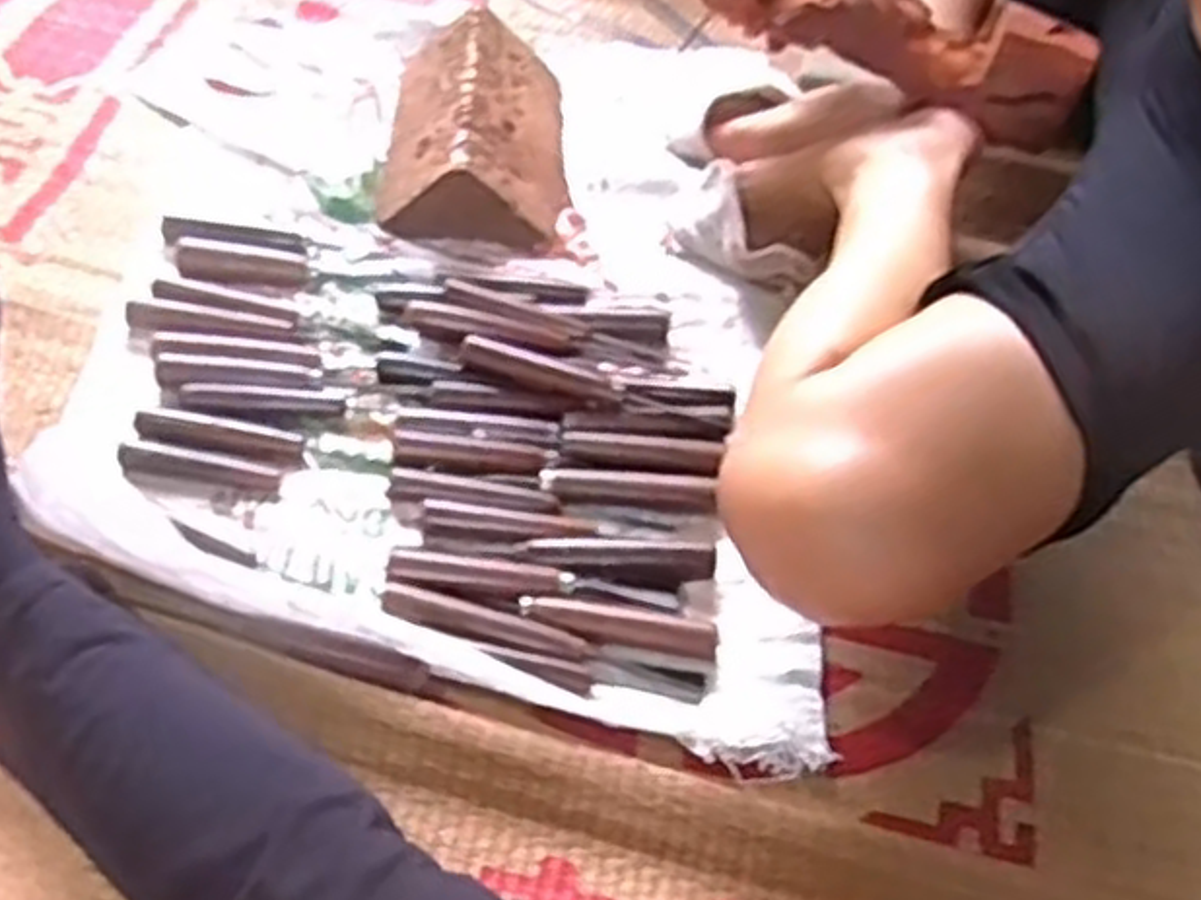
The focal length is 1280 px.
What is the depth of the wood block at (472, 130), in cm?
98.5
